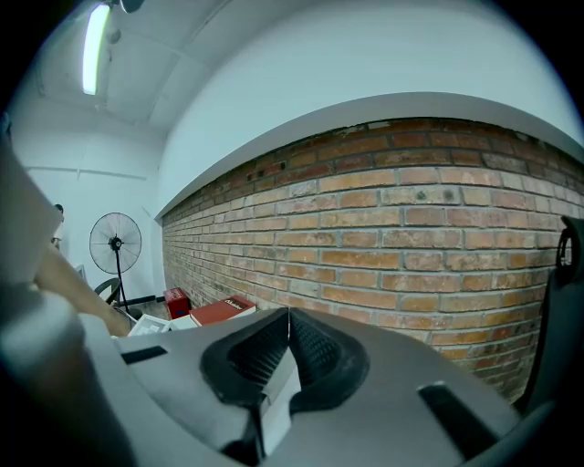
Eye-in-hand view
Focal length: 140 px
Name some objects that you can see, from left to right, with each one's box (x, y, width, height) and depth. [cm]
1. red box: [163, 288, 26, 31], 94.1 cm
2. red book: [190, 296, 66, 30], 53.0 cm

